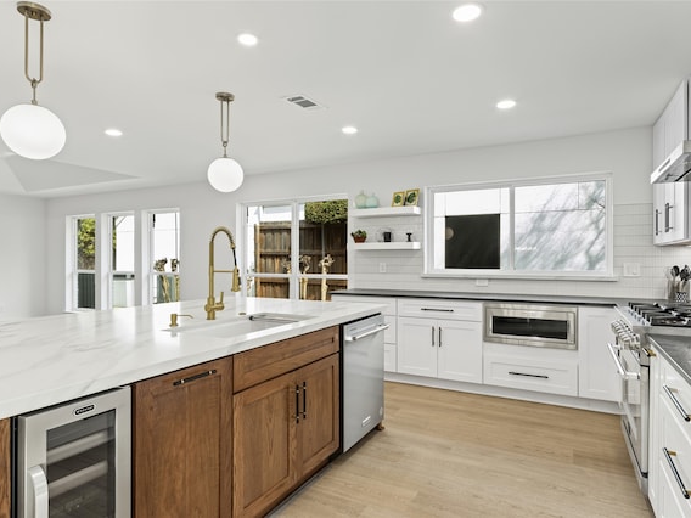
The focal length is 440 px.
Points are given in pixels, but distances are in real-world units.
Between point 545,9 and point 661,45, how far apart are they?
0.84 meters

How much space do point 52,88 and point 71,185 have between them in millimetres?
4344

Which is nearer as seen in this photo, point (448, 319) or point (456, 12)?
point (456, 12)

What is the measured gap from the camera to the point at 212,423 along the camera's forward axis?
1704 mm

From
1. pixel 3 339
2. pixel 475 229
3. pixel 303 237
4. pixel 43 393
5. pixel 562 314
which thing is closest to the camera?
pixel 43 393

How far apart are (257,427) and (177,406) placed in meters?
0.49

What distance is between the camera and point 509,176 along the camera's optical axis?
14.3ft

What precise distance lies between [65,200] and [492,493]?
825cm

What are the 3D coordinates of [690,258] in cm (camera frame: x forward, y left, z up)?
(352, -279, 0)

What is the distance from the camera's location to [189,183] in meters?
6.51

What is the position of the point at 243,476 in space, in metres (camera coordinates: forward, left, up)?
(1.86, 0.43, -0.92)

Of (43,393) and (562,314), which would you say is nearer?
(43,393)

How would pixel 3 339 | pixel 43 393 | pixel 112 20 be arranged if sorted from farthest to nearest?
pixel 112 20
pixel 3 339
pixel 43 393

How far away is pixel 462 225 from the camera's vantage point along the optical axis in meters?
4.70

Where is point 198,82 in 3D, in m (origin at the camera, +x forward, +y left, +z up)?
(2.91, 0.96, 1.16)

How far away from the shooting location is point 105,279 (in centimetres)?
737

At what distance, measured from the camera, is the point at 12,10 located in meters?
2.10

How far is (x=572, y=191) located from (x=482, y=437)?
8.24 ft

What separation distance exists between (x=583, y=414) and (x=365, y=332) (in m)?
2.08

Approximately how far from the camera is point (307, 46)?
2.43 meters

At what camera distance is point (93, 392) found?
4.21 feet

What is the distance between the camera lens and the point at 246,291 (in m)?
6.19

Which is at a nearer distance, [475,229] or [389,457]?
[389,457]
